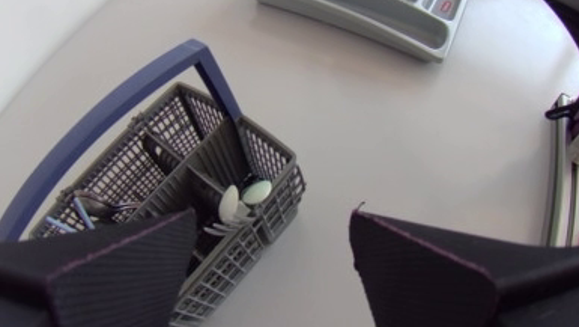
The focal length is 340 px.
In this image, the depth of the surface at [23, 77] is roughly 52 cm.
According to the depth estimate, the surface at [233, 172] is 35 cm from the camera.
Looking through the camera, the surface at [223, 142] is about 30 cm away.
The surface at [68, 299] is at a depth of 4 cm.
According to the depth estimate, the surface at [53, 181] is 16 cm from the camera.
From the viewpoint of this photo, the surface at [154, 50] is 52 cm away.
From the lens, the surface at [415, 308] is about 7 cm away.
